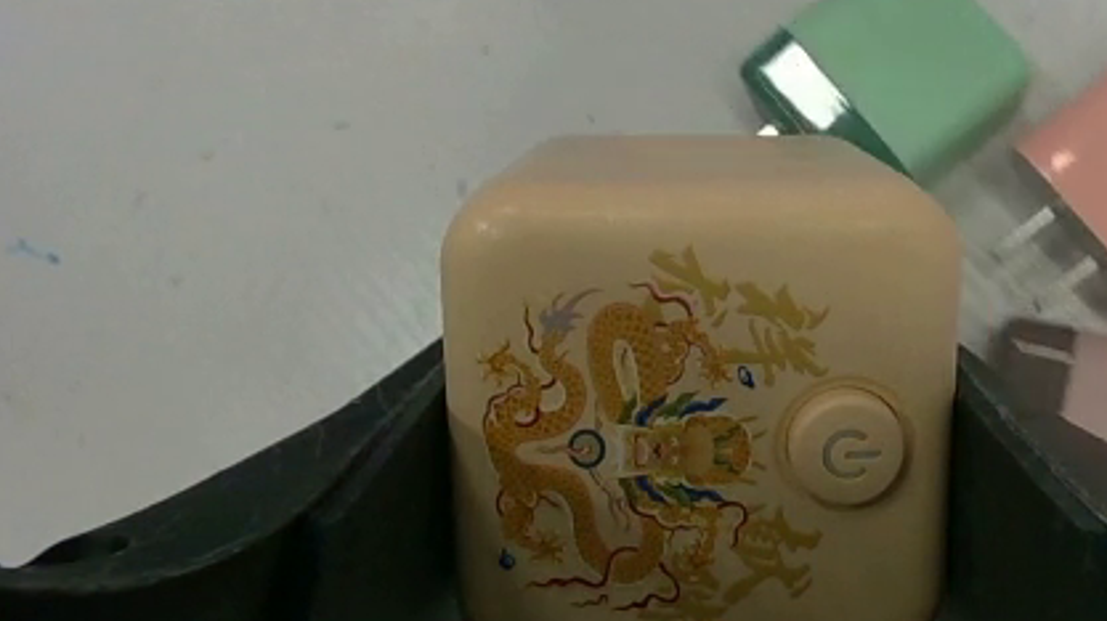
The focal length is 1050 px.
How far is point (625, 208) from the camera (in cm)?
11.0
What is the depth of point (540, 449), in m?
0.11
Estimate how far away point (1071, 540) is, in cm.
8.2
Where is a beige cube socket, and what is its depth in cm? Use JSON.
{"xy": [699, 327], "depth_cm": 11.0}
